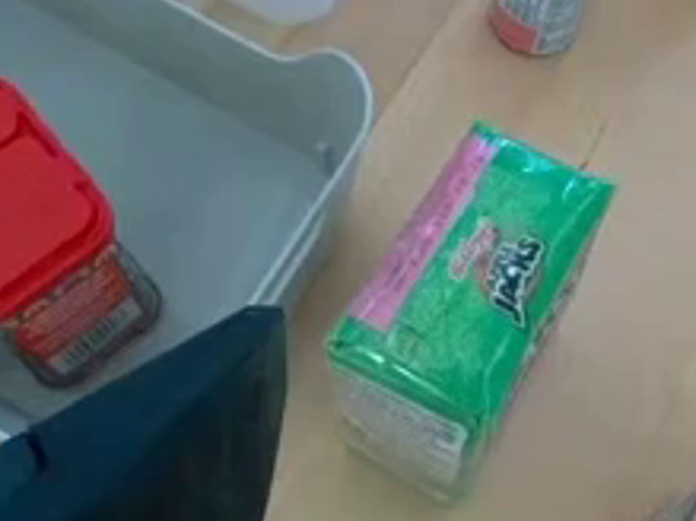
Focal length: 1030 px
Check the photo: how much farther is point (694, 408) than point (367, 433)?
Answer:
~5.7 cm
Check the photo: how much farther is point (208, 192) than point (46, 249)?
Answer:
~9.5 cm
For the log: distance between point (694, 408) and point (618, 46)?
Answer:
~14.3 cm
